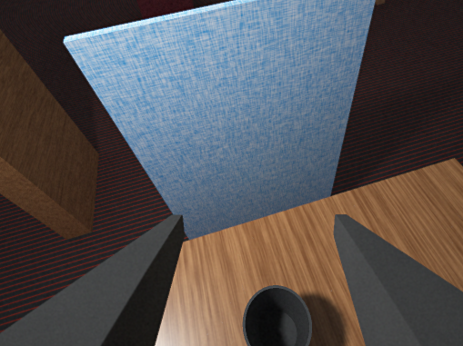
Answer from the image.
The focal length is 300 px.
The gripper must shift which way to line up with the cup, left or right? Looks like right.
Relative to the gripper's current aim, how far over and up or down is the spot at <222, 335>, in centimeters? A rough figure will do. Translate 5 centimeters left and 30 centimeters down.
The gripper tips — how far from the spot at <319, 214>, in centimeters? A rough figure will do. It measures 39 centimeters.
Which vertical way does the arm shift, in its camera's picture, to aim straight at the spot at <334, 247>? The answer is down.
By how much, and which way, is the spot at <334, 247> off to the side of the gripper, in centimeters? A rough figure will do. 12 centimeters right, approximately.
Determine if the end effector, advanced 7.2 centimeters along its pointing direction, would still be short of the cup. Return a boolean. true
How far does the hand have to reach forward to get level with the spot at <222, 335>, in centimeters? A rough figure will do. Something like 18 centimeters.
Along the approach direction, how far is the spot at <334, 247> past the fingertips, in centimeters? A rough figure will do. I'd say 27 centimeters.
